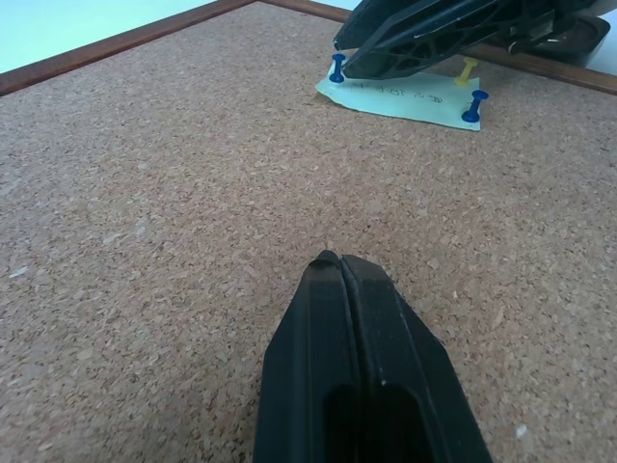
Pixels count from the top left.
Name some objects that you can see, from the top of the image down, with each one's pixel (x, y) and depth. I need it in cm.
blue push pin: [337, 76]; 18.9 cm
yellow push pin: [462, 80]; 19.2 cm
light green paper note: [421, 96]; 18.3 cm
blue push pin: [471, 115]; 16.8 cm

